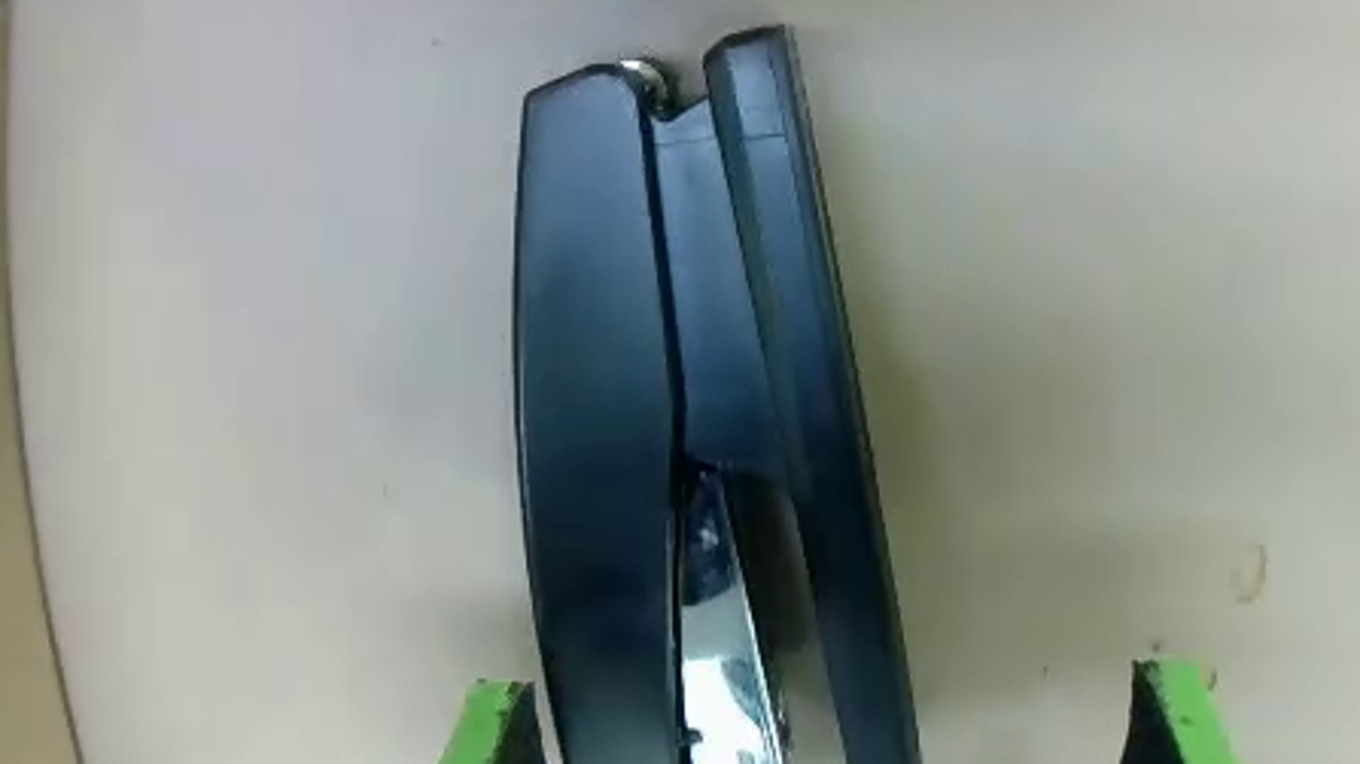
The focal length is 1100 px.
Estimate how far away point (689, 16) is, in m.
0.147
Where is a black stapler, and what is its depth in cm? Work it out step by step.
Location: (686, 391)
Edges: (524, 496), (866, 439)
Span in the image = √((866 - 524)² + (496 - 439)²) = 347 px
Actual span ≈ 4.5 cm
Depth = focal length × actual span / span in the image = 1100 × 4.5 / 347 = 14.3 cm
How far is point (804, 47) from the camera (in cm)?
14.9
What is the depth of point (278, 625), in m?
0.175
